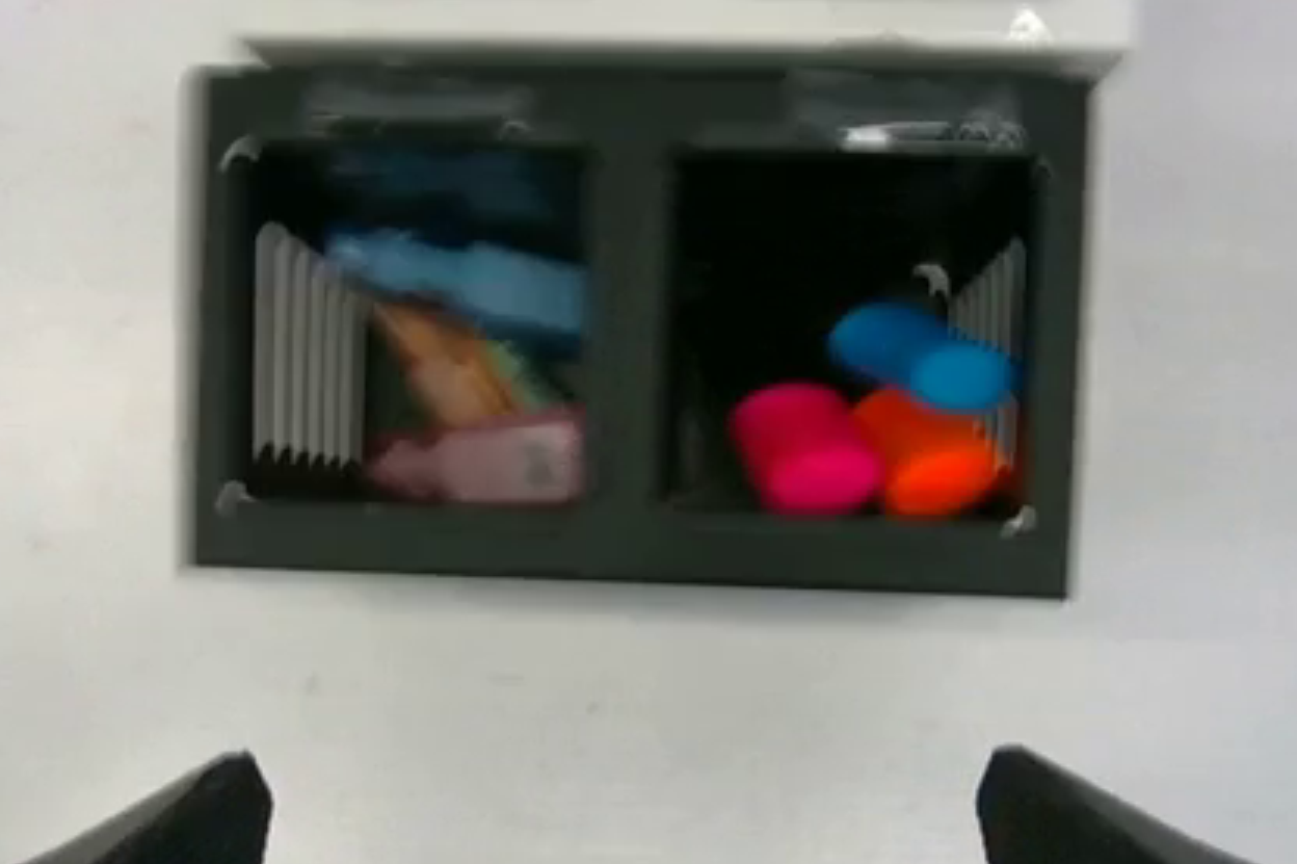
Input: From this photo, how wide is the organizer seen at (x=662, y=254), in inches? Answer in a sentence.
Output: From the image, the width of the organizer seen at (x=662, y=254) is estimated at 4.4 in.
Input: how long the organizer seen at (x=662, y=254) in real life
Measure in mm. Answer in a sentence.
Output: In real life, the organizer seen at (x=662, y=254) is about 187 mm long.
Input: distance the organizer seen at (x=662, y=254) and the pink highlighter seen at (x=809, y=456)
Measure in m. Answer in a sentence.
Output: The 3D distance between the organizer seen at (x=662, y=254) and the pink highlighter seen at (x=809, y=456) comes to 0.054 m.
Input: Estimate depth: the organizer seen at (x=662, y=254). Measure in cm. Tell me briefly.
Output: The organizer seen at (x=662, y=254) sits 25.8 cm from the camera.
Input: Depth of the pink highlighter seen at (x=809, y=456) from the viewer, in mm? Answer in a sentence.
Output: The camera sees the pink highlighter seen at (x=809, y=456) at a depth of 271 mm.
